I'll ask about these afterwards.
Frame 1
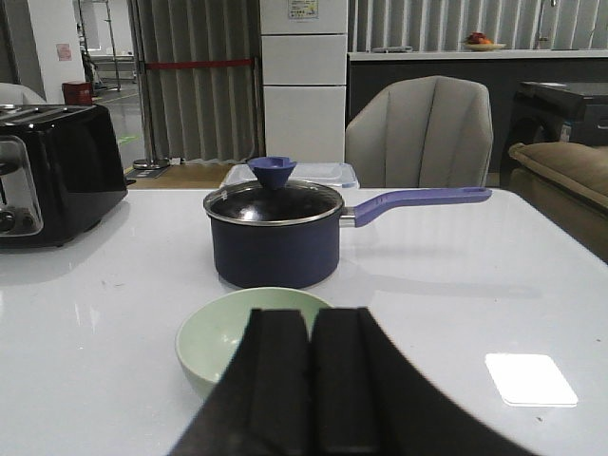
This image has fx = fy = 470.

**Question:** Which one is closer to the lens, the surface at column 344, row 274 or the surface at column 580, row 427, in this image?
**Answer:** the surface at column 580, row 427

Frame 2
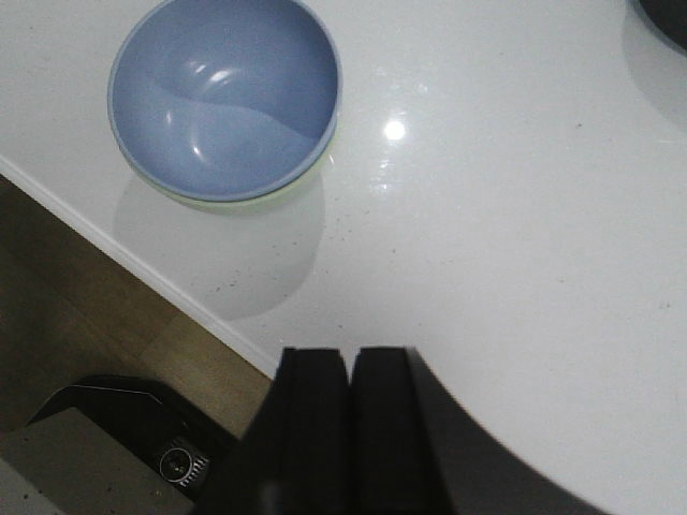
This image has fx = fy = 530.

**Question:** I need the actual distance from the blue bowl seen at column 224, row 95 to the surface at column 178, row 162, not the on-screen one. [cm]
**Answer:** 5.9 centimetres

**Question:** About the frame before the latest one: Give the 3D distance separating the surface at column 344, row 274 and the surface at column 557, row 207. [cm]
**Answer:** 109.4 centimetres

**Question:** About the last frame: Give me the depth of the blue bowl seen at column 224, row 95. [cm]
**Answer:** 35.6 centimetres

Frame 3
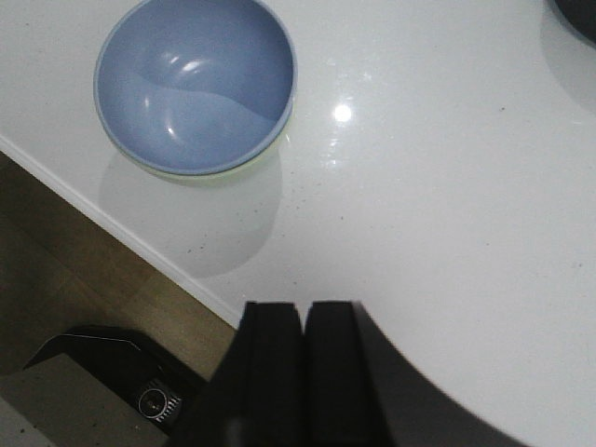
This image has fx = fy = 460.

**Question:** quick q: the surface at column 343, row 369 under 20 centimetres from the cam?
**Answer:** yes

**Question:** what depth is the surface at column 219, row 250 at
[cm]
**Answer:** 33.4 centimetres

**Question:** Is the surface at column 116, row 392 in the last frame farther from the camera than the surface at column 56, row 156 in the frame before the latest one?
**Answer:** yes

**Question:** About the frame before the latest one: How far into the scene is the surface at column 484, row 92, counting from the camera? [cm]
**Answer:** 39.0 centimetres

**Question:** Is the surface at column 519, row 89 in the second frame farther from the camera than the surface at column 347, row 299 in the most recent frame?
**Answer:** yes

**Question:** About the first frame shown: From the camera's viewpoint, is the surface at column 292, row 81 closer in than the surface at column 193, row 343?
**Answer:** no

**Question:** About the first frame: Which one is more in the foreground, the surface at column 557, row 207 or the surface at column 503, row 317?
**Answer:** the surface at column 503, row 317

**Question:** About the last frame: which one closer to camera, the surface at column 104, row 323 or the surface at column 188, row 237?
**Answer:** the surface at column 188, row 237

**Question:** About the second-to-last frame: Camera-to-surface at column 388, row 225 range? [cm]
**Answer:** 35.1 centimetres

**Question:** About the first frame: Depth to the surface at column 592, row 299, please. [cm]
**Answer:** 52.1 centimetres

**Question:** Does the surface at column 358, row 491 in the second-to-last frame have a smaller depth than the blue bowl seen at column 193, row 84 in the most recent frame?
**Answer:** yes

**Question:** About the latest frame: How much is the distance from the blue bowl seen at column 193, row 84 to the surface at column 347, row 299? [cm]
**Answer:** 20.0 centimetres

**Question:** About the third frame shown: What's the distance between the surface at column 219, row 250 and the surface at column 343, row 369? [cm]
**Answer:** 25.4 centimetres

